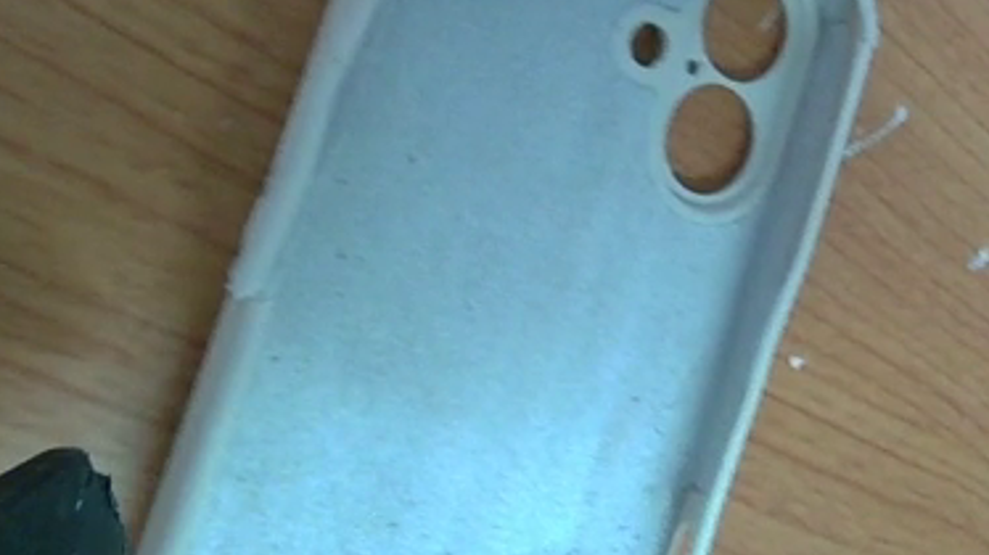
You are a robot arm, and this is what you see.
[request] Is the robot's tool lined up with the case, allowing 4.2 cm of error?
(1) No
(2) Yes
[reply] (2) Yes
[request] How far must the jaws travel forward to reach the level of the case?
(1) 6.4 cm
(2) 4.4 cm
(3) 3.0 cm
[reply] (2) 4.4 cm
